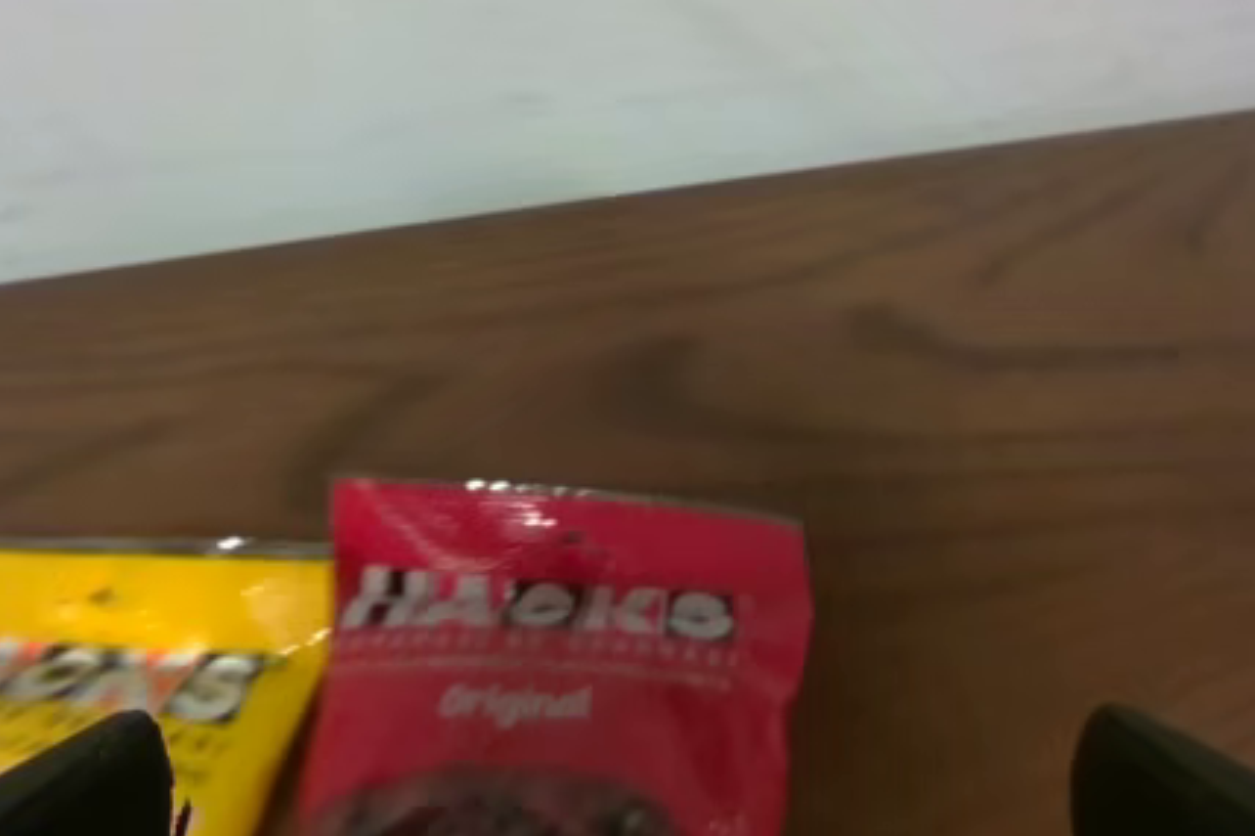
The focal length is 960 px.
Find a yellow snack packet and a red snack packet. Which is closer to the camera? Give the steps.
Yellow snack packet: at (13, 638), depth ~ 20.4 cm
Red snack packet: at (546, 770), depth ~ 18.2 cm
Comparison: 18.2 < 20.4
Answer: red snack packet
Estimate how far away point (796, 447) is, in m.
0.263
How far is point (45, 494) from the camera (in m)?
0.253
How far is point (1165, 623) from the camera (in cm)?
23.3
